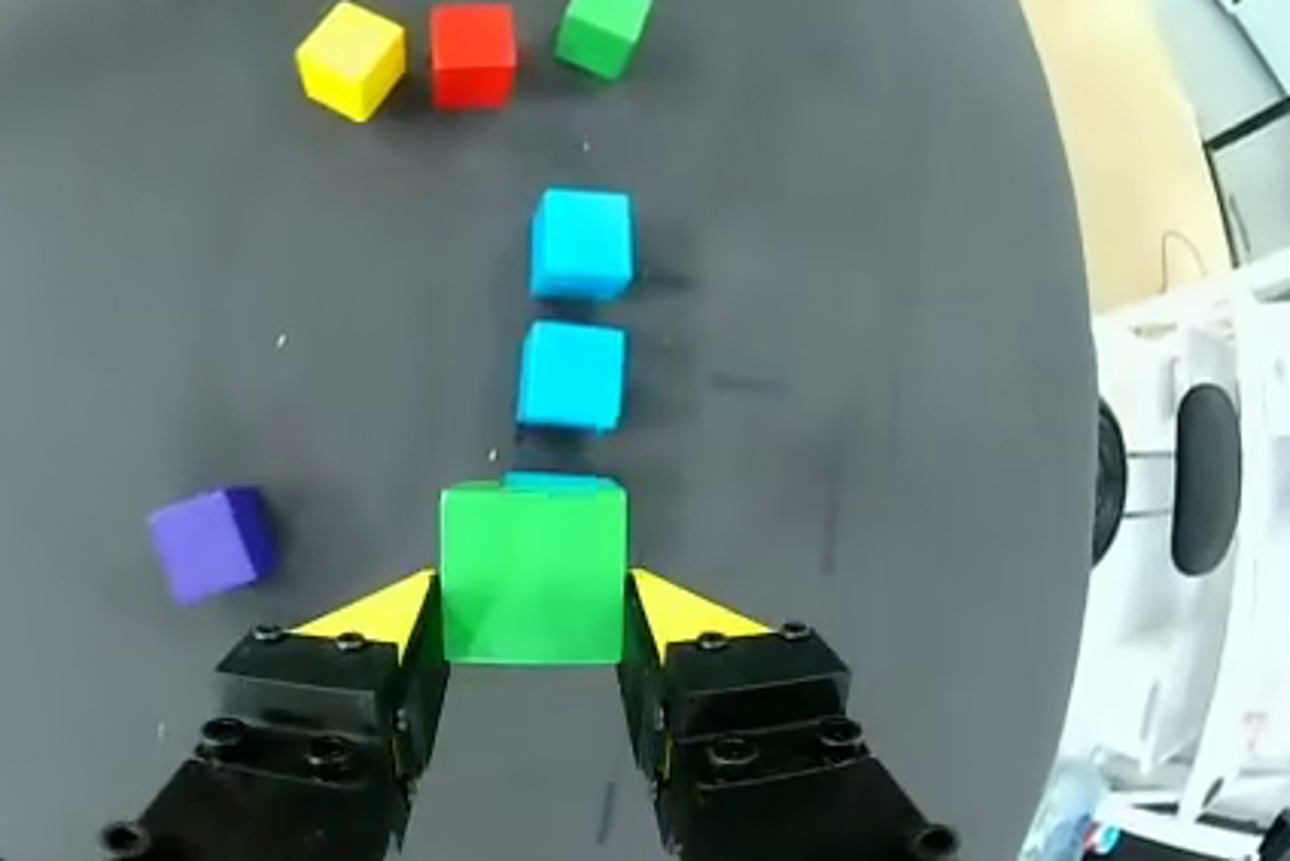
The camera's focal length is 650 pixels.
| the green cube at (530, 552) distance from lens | 98 mm |
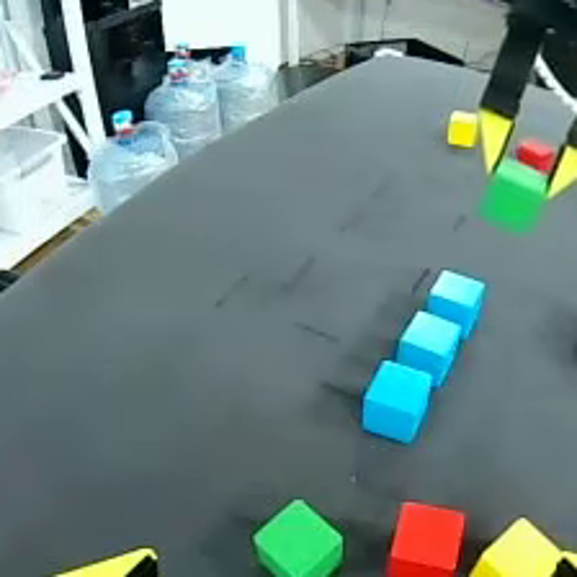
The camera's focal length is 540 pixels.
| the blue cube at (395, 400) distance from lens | 290 mm |
